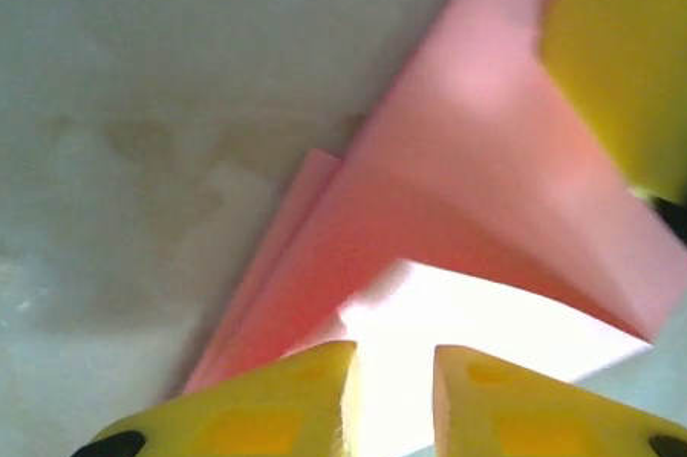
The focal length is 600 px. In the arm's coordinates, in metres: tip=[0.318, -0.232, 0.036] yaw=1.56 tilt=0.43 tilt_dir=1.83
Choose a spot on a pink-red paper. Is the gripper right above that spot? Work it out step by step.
Pink-red paper: at (475, 175)
Spot straight below the gripper: (351, 301)
Offset right in the picture ≈ 0.025 m
Offset up in the picture ≈ 0.022 m
Picture right, in the arm's axes = (cos(yaw), sin(yaw)) = (cos(1.56), sin(1.56)) = (0.011, 1.000)
Picture up, in the arm's axes = (-sin(yaw), cos(yaw)) = (-1.000, 0.011)
Move = offset right * picture right + offset up * picture up = 0.025 * (0.011, 1.000) + 0.022 * (-1.000, 0.011) = (-0.022, 0.025) m
Target = tip + move = (0.318, -0.232) + (-0.022, 0.025) = (0.296, -0.207) m
Length of the move = sqrt((-0.022)^2 + 0.025^2) = 0.033 m
Lined up (within 0.02 m)? 0.033 >= 0.02, so no
